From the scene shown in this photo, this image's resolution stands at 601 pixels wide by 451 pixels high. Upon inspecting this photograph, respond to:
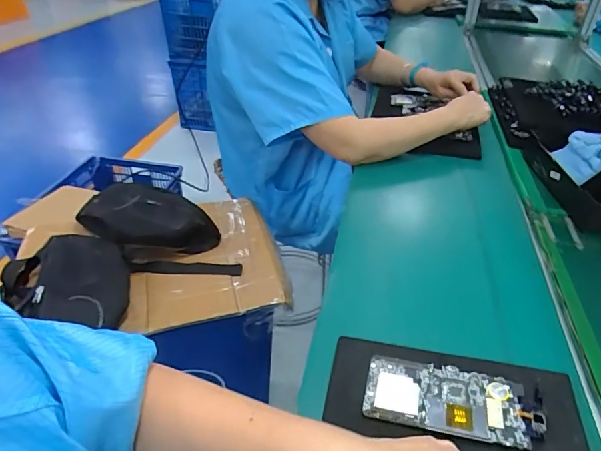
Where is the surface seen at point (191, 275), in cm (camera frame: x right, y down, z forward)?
(-19.5, 9.1, 79.7)

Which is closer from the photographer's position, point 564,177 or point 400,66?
point 564,177

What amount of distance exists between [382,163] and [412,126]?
92 mm

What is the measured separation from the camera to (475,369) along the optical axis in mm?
449

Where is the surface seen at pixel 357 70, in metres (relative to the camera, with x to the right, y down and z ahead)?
(0.152, -0.414, 1.142)

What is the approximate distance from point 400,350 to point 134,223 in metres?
0.570

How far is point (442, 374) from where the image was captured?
44.7 centimetres

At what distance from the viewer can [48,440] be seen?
0.263 metres

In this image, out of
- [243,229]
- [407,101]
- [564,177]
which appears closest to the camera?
[564,177]

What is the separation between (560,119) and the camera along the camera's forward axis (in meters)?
0.824

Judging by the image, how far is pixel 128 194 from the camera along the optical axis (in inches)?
34.67

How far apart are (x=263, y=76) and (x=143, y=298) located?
45.5 centimetres

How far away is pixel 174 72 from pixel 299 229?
1.663 m

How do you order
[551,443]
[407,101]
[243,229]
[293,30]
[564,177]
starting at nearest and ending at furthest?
[551,443], [564,177], [293,30], [243,229], [407,101]

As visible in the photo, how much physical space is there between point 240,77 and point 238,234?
31.3 centimetres

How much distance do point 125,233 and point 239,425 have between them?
57.8 cm

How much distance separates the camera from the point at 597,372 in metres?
0.430

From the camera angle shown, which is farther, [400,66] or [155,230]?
[400,66]

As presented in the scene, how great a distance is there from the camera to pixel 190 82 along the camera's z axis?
2498 millimetres

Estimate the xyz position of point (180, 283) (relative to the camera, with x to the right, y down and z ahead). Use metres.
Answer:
(-0.211, 0.103, 0.784)

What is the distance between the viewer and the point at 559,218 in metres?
0.653

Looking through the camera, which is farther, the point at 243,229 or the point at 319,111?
the point at 243,229

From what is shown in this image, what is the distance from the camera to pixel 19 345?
26.9 cm
